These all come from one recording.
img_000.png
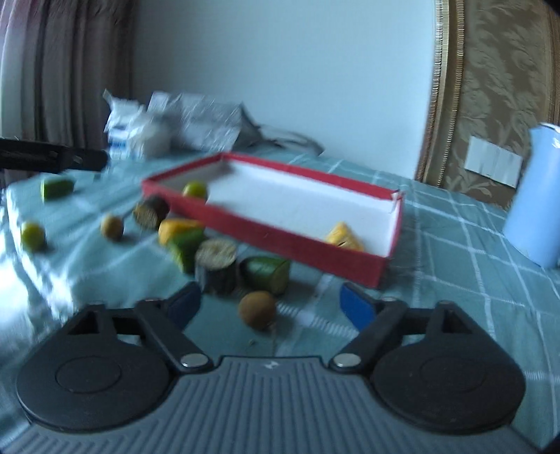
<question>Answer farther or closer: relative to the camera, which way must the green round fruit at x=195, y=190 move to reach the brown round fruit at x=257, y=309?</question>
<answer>Closer.</answer>
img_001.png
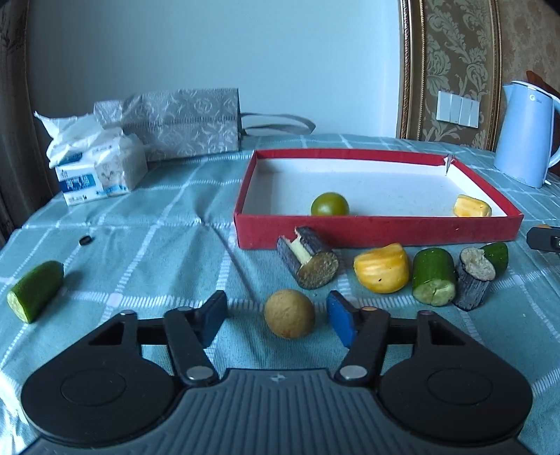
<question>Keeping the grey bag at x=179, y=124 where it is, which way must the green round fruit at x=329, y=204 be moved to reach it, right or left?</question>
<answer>Left.</answer>
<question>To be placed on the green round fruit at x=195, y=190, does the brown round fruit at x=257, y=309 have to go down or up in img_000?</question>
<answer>Up.</answer>
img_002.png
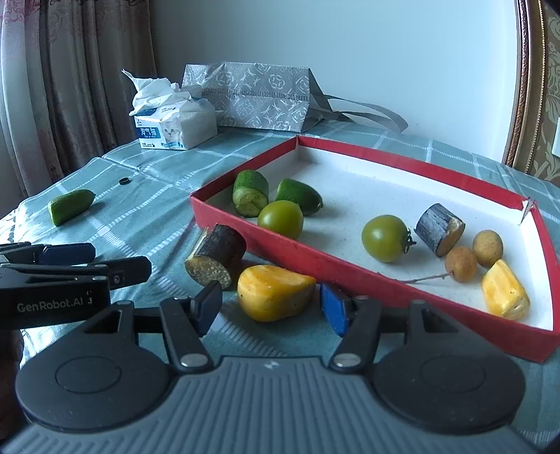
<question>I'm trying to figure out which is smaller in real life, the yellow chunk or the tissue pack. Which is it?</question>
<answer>The yellow chunk.</answer>
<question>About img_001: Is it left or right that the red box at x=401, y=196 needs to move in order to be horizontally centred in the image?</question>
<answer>Left.</answer>
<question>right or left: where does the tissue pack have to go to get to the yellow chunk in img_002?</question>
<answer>Right.</answer>
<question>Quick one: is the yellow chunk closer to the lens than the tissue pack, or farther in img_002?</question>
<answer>Closer.</answer>
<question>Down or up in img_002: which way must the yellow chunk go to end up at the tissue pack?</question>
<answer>Up.</answer>
